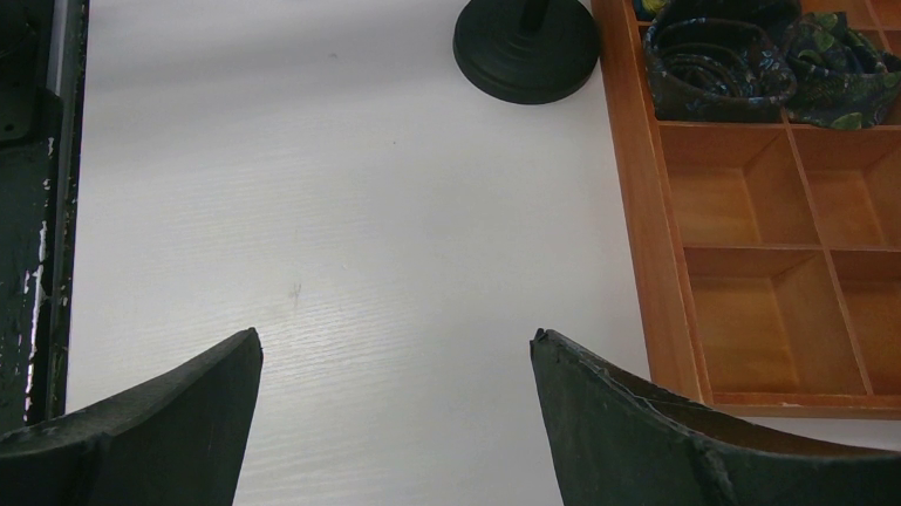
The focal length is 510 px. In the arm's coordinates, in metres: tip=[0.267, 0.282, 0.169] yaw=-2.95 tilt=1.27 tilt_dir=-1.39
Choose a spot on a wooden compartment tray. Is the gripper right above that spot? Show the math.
Wooden compartment tray: pixel (764, 202)
Going straight down, the gripper lands at: (390, 412)
Error right in the image ~ 0.247 m
Error up in the image ~ 0.132 m
Image right, in the arm's axes = (cos(yaw), sin(yaw)) = (cos(-2.95), sin(-2.95)) = (-0.982, -0.190)
Image up, in the arm's axes = (-sin(yaw), cos(yaw)) = (0.190, -0.982)
Move = error right * image right + error up * image up = 0.247 * (-0.982, -0.190) + 0.132 * (0.190, -0.982) = (-0.217, -0.177) m
Goal = tip + move = (0.267, 0.282) + (-0.217, -0.177) = (0.050, 0.105) m
Length of the move = sqrt((-0.217)**2 + (-0.177)**2) = 0.280 m
Lined up (within 0.02 m)? 0.280 >= 0.02, so no
